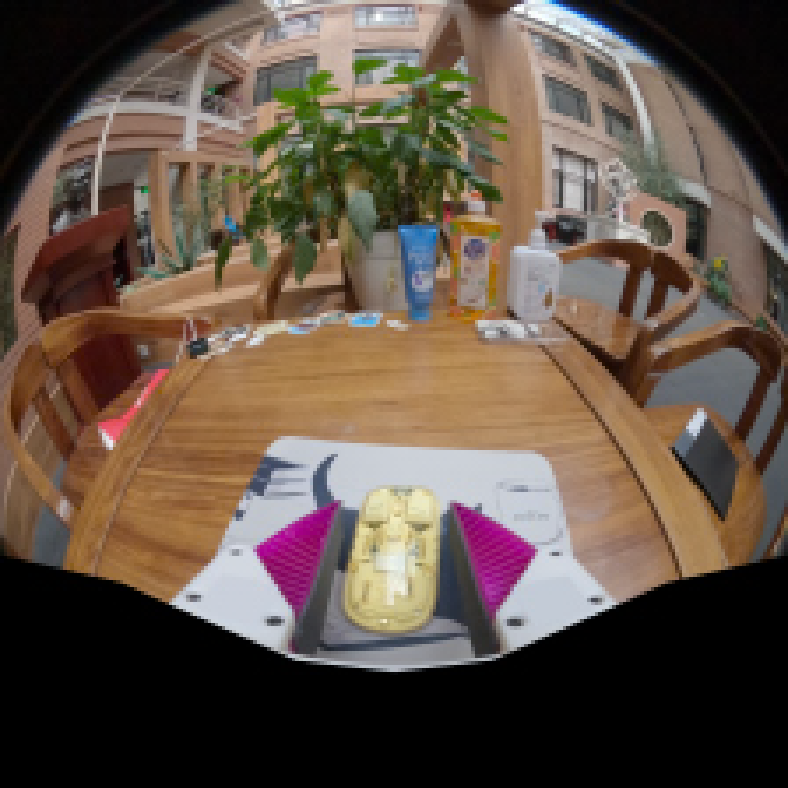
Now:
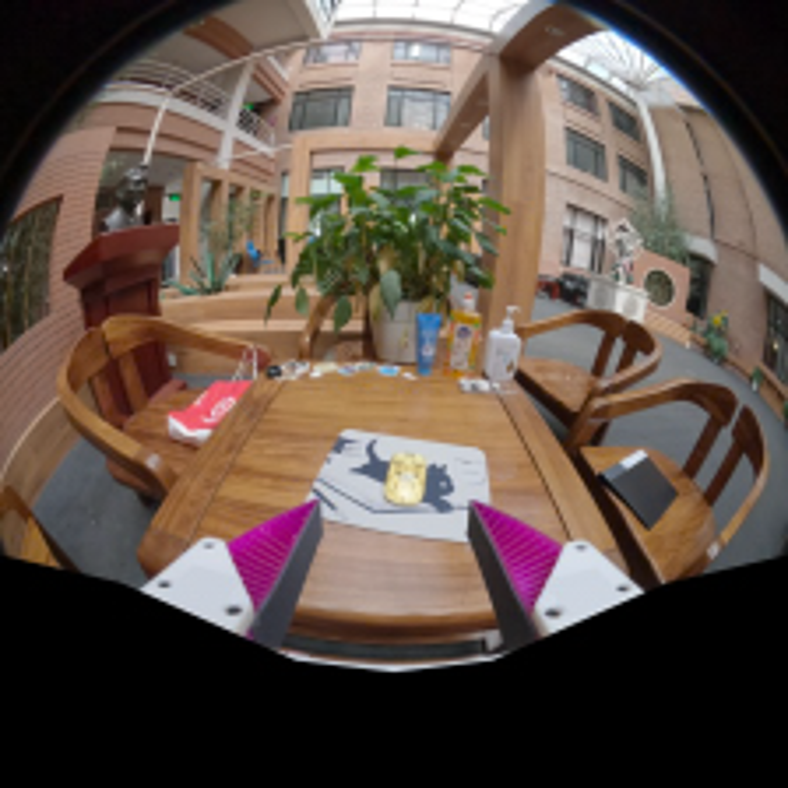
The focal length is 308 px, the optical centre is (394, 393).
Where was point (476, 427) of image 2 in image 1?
[523, 405]
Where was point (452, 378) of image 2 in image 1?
[464, 321]
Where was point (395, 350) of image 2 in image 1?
[380, 296]
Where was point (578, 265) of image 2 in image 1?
[571, 207]
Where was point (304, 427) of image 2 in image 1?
[213, 439]
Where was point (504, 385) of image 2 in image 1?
[545, 328]
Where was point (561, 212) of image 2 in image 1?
[548, 156]
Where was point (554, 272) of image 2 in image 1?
[547, 213]
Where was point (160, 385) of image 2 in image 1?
[129, 383]
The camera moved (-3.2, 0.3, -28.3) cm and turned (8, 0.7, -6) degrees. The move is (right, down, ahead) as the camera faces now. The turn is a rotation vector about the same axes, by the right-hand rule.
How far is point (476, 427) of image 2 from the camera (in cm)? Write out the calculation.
In image 1: (523, 405)
Lens distortion: too large to triangulate
Estimated depth ≈ 59.3 cm
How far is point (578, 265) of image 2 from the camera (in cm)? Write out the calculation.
In image 1: (571, 207)
Lens distortion: too large to triangulate
Estimated depth ≈ 615.4 cm
